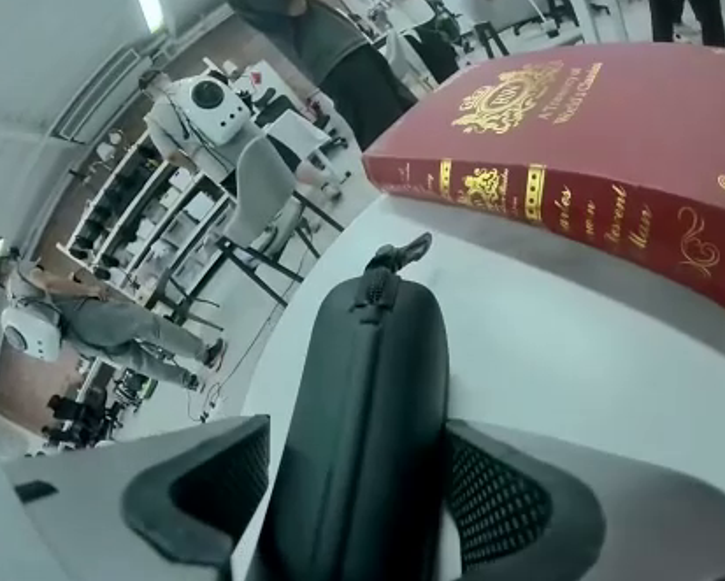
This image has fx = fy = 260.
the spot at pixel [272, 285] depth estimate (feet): 6.3
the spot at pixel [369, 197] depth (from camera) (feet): 6.1
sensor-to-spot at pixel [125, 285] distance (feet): 8.7
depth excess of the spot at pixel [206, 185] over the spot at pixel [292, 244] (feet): 3.0
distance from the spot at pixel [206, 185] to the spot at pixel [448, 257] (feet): 12.7
